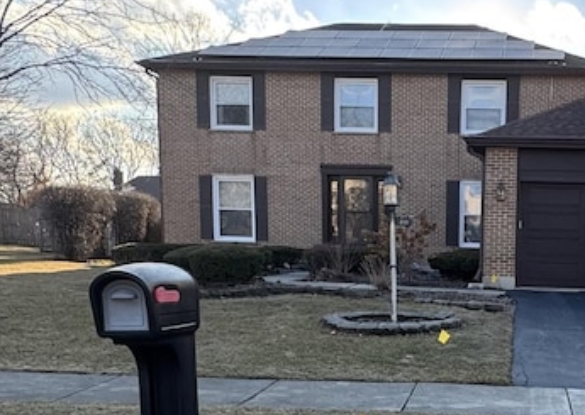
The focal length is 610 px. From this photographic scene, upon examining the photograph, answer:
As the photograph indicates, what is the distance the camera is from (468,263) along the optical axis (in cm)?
1228

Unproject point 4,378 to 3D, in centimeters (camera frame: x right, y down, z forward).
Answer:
(-283, 171, 660)

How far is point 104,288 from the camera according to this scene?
2.93 m

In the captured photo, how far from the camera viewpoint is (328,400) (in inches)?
210

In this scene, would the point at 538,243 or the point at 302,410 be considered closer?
the point at 302,410

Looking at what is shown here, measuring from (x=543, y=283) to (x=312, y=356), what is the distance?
6.21 metres

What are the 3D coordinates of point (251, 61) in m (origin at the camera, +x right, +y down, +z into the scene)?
(-0.95, -3.63, 15.54)

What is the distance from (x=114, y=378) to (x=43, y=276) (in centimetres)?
928

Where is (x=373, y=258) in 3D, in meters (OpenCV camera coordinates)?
(1.61, 1.00, 11.85)

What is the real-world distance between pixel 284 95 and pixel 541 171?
699cm

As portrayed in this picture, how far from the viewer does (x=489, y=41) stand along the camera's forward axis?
16.3 metres

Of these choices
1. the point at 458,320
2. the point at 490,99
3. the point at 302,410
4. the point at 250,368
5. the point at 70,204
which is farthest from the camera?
the point at 70,204

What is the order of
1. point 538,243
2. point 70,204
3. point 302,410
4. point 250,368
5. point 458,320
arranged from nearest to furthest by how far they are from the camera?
point 302,410 → point 250,368 → point 458,320 → point 538,243 → point 70,204

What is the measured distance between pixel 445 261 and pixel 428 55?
552cm

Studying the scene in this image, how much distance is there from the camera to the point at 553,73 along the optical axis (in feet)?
45.3

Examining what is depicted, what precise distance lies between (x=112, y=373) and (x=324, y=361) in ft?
7.15

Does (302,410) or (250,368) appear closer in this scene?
(302,410)

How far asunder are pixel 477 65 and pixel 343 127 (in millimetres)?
3631

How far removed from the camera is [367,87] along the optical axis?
1519 centimetres

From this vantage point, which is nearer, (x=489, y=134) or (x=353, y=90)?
(x=489, y=134)

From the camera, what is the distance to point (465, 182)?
14.4 m

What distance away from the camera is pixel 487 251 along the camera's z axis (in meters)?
11.3

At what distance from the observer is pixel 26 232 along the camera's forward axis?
27.3m
